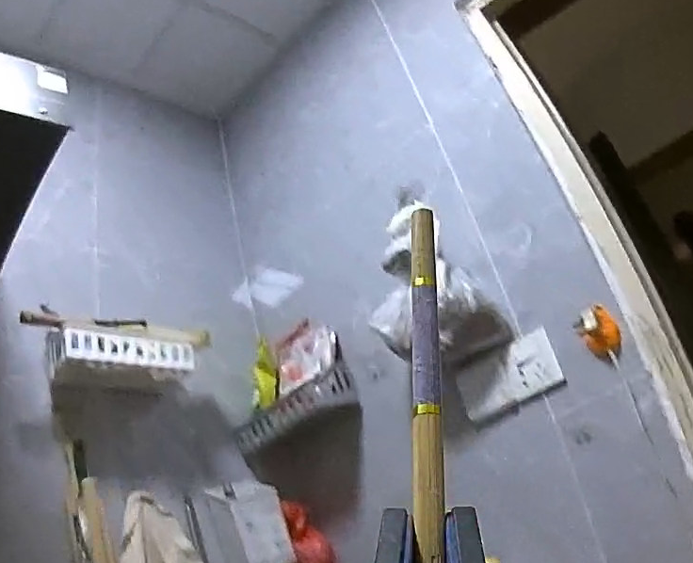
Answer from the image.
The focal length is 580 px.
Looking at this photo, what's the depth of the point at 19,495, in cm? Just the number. 75.3
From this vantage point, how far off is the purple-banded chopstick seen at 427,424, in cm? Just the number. 13.0
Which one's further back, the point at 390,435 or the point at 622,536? point at 390,435
